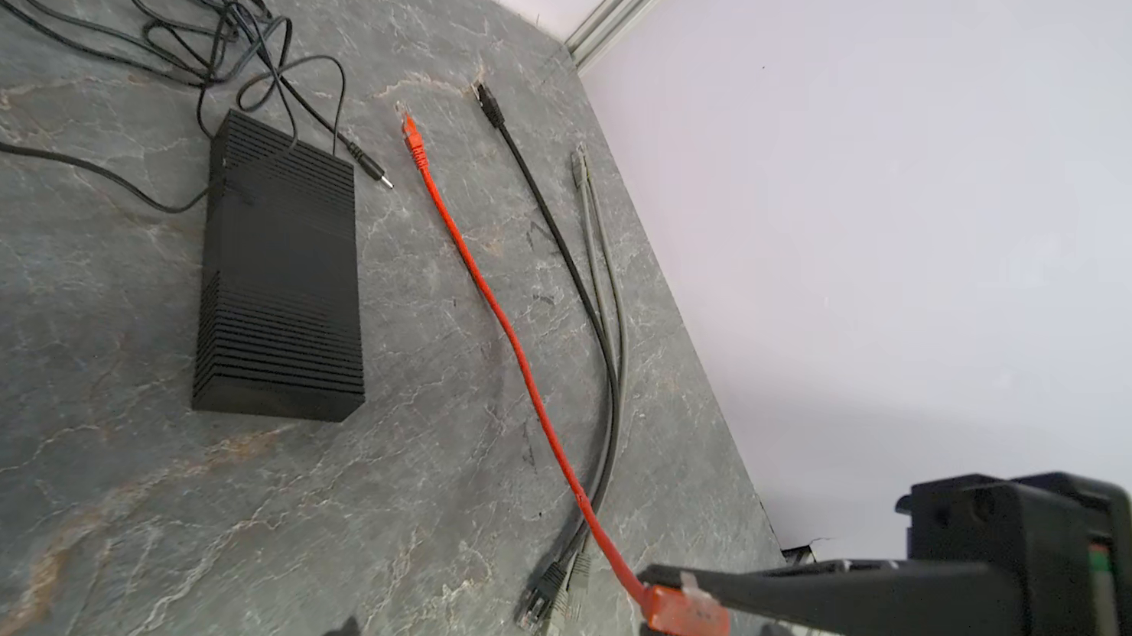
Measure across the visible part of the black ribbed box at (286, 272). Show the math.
Real span ≈ 14.0 cm
Opposite edges: (276, 415), (297, 141)
Span in pixels = √((297 − 276)² + (415 − 141)²) = 275 px
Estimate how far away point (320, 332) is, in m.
0.250
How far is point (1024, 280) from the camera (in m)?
0.523
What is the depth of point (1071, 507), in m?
0.119
